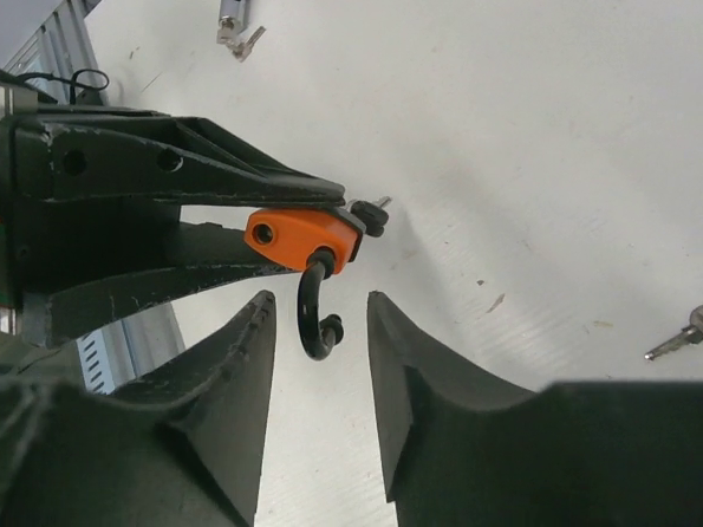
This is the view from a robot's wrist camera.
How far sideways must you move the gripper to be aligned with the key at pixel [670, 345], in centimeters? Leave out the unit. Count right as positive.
18.2
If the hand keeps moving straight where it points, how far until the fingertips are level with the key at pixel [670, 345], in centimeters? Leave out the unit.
3.1
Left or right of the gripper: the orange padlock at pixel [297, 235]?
left
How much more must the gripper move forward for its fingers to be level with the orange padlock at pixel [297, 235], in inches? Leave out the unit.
1.4
